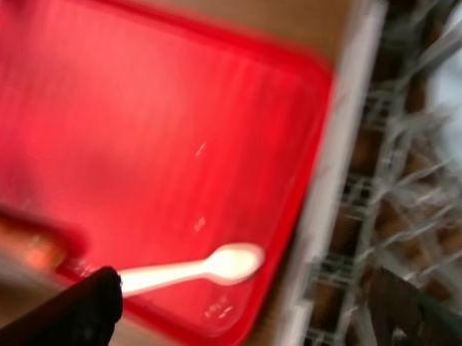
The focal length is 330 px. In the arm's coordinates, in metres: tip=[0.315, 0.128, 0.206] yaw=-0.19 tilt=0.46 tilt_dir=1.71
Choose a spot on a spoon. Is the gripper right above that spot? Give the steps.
Spoon: at (198, 270)
Going straight down, the gripper lands at: (282, 201)
Gap right in the picture: about -0.083 m
Gap up in the picture: about -0.071 m
Picture right, in the arm's axes = (cos(yaw), sin(yaw)) = (cos(-0.19), sin(-0.19)) = (0.982, -0.189)
Picture up, in the arm's axes = (-sin(yaw), cos(yaw)) = (0.189, 0.982)
Move = gap right * picture right + gap up * picture up = -0.083 * (0.982, -0.189) + (-0.071) * (0.189, 0.982) = (-0.095, -0.054) m
Goal = tip + move = (0.315, 0.128) + (-0.095, -0.054) = (0.220, 0.074) m
Distance to move = sqrt((-0.095)^2 + (-0.054)^2) = 0.109 m
Lined up (within 0.02 m)? 0.109 >= 0.02, so no
